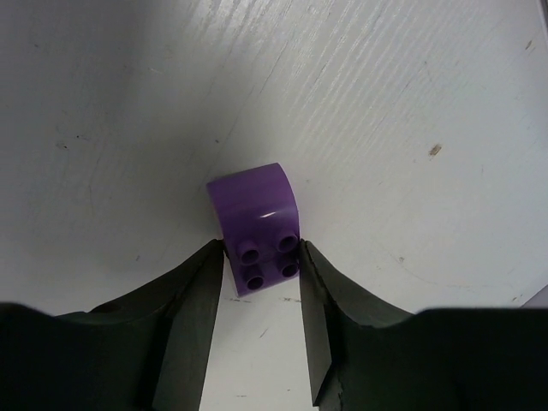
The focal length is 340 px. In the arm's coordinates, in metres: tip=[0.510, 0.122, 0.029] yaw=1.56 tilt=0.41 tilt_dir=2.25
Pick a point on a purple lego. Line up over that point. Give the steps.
Purple lego: pixel (253, 200)
Going straight down, the gripper lands at: (260, 247)
Gap right in the picture ≈ -0.003 m
Gap up in the picture ≈ 0.029 m
Picture right, in the arm's axes = (cos(yaw), sin(yaw)) = (cos(1.56), sin(1.56)) = (0.011, 1.000)
Picture up, in the arm's axes = (-sin(yaw), cos(yaw)) = (-1.000, 0.011)
Move = gap right × picture right + gap up × picture up = -0.003 × (0.011, 1.000) + 0.029 × (-1.000, 0.011) = (-0.029, -0.003) m
New position = tip + move = (0.510, 0.122) + (-0.029, -0.003) = (0.481, 0.119) m
Length of the move = √((-0.029)² + (-0.003)²) = 0.029 m
Lined up before the move (within 0.02 m)? 0.029 ≥ 0.02, so no
